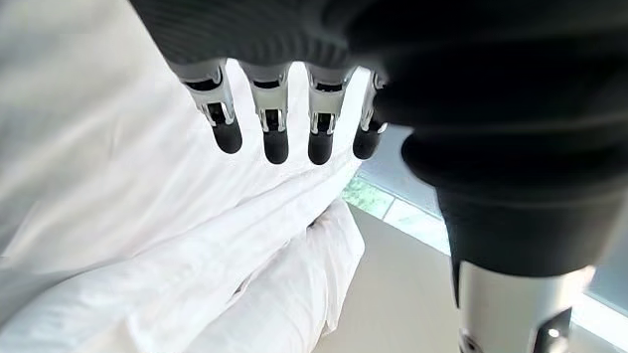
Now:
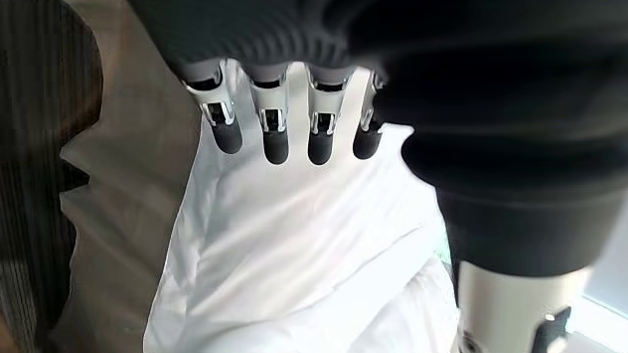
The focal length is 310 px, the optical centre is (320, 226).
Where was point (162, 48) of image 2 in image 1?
on the gripper
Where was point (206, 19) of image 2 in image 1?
on the gripper
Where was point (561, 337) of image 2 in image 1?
on the gripper
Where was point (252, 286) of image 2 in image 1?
[60, 238]
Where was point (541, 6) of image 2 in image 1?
on the gripper
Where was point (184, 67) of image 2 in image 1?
on the gripper
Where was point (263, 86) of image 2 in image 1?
on the gripper
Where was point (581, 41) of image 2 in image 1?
on the gripper
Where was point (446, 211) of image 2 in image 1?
on the gripper
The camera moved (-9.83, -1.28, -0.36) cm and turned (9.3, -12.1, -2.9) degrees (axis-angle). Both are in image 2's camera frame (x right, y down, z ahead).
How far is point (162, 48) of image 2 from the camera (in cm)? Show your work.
Match in image 1: it moves with the camera, so can't triangulate
Estimated depth: about 7.7 cm
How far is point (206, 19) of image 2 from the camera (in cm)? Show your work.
Match in image 1: it moves with the camera, so can't triangulate
Estimated depth: about 6.3 cm
